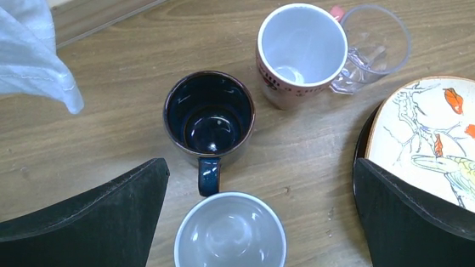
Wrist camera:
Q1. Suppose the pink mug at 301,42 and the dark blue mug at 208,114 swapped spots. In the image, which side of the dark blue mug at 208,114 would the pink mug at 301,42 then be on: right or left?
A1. left

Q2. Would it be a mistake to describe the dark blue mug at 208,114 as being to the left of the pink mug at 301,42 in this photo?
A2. no

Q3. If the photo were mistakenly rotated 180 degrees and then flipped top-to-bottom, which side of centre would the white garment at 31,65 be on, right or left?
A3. right

